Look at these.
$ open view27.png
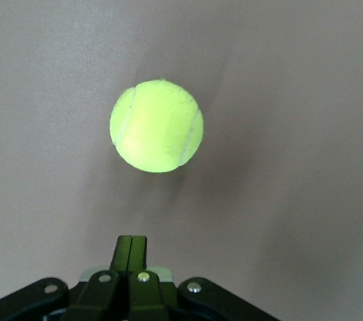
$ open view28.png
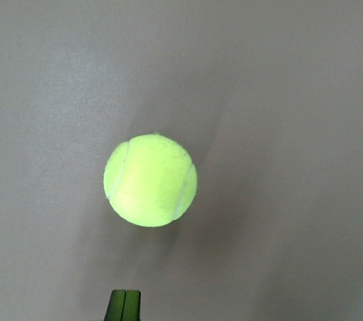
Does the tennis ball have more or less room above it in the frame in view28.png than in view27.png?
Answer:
more
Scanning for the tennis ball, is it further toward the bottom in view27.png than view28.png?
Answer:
no
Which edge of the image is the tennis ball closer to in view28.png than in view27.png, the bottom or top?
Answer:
bottom
